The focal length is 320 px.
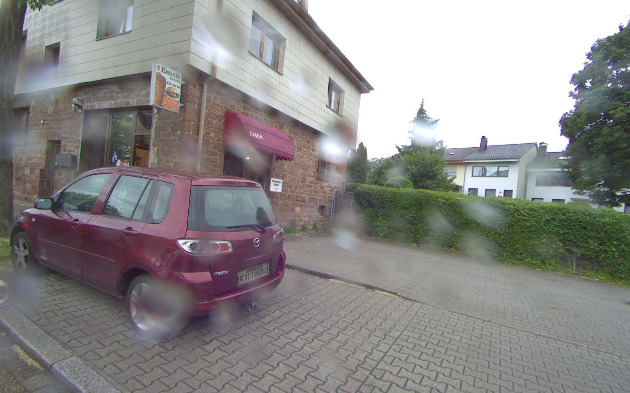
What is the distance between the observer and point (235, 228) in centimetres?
318

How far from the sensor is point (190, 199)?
2956 mm

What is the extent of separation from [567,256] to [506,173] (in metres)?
31.3

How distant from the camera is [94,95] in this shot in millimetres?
9355

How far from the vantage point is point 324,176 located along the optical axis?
14104 millimetres

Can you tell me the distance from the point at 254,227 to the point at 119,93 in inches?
309

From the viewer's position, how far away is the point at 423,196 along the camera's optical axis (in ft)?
40.3

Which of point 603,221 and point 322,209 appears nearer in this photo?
point 603,221

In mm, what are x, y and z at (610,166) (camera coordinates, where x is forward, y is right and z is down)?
(25976, 23603, -2974)

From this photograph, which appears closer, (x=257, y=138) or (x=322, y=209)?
(x=257, y=138)

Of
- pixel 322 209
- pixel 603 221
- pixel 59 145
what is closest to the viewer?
pixel 603 221

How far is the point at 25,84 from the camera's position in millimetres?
10913

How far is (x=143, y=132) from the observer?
8.58 m

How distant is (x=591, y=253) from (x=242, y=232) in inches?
444

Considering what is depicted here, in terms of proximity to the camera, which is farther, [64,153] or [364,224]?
[364,224]

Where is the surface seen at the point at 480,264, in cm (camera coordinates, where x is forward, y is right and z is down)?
(965, 488, 171)

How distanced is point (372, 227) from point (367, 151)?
2813cm

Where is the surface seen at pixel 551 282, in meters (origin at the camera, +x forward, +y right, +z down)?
(8.21, 5.96, 1.87)

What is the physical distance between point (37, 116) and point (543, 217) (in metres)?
17.2

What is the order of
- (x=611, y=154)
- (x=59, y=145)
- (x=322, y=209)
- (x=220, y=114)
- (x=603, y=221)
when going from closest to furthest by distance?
(x=220, y=114)
(x=603, y=221)
(x=59, y=145)
(x=322, y=209)
(x=611, y=154)

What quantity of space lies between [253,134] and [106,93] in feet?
14.6

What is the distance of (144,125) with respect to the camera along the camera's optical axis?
844cm

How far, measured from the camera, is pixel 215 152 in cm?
829
